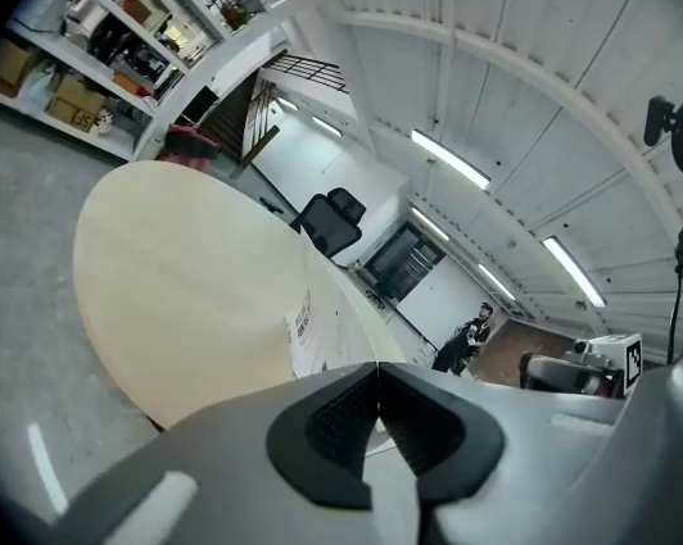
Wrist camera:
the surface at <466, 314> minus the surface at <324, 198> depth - 2.82 m
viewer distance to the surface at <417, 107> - 2.06 m
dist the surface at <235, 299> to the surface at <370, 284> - 4.97 m
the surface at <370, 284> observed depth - 5.15 m
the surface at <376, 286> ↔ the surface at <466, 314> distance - 2.52 m
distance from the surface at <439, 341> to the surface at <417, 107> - 5.08 m
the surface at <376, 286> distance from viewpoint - 5.03 m
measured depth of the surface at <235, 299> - 0.28 m
